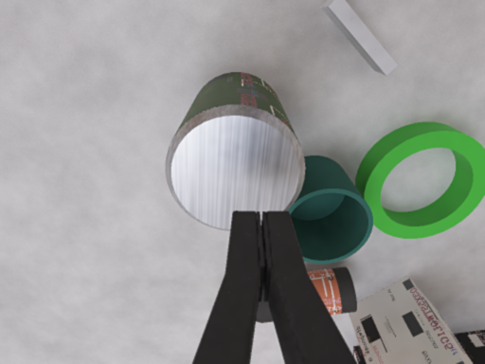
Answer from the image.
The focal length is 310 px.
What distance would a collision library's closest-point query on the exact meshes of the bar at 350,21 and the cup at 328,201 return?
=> 0.078 metres
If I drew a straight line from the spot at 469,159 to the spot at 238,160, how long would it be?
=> 0.208 metres
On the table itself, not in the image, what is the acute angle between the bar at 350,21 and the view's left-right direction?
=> 43 deg
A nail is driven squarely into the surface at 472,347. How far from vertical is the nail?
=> 90 deg
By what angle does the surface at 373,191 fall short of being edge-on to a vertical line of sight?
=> 90 deg
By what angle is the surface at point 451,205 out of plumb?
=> 0 deg
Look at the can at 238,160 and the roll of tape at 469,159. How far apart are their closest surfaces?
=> 0.080 metres
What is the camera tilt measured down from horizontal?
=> 62 deg
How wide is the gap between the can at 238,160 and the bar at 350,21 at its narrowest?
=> 0.062 metres
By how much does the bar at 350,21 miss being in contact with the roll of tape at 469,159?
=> 0.055 metres
